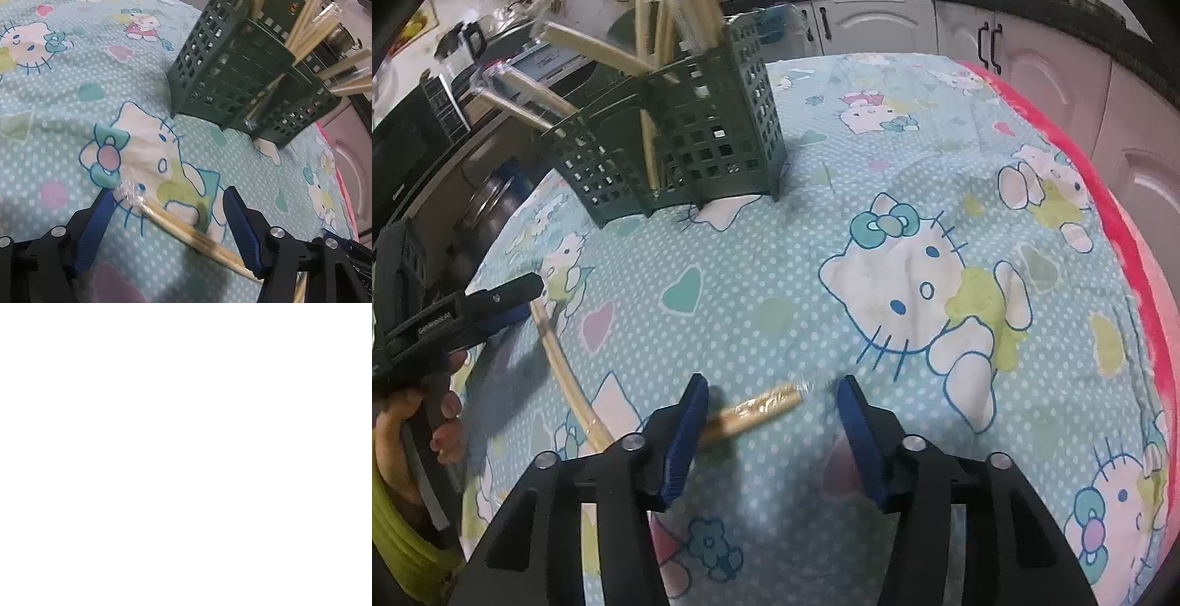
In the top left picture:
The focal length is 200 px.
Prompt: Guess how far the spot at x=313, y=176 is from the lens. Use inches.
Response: 10.9 in

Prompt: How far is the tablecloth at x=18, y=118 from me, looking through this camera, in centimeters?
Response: 9.7 cm

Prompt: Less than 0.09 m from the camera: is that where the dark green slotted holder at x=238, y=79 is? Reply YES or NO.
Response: NO

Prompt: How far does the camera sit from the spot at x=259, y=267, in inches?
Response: 2.6 in

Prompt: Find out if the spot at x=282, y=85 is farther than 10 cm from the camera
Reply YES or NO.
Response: YES

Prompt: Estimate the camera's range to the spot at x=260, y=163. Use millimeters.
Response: 210 mm

